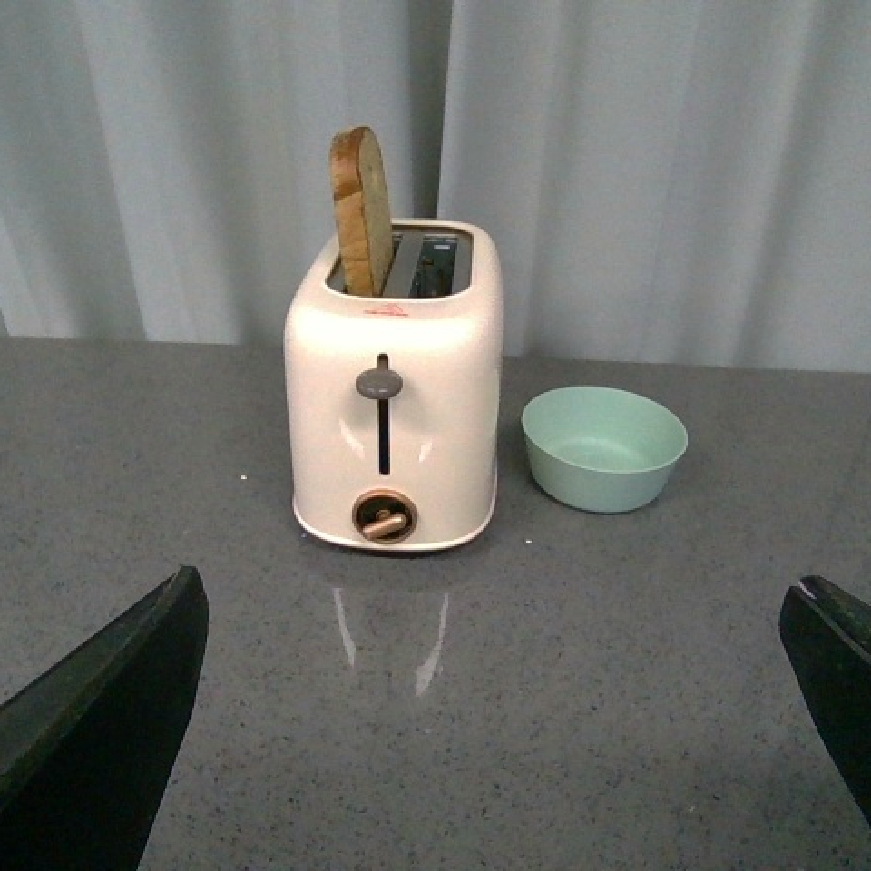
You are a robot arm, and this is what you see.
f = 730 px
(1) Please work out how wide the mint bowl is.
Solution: 11.3 cm
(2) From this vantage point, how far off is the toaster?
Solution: 37.9 cm
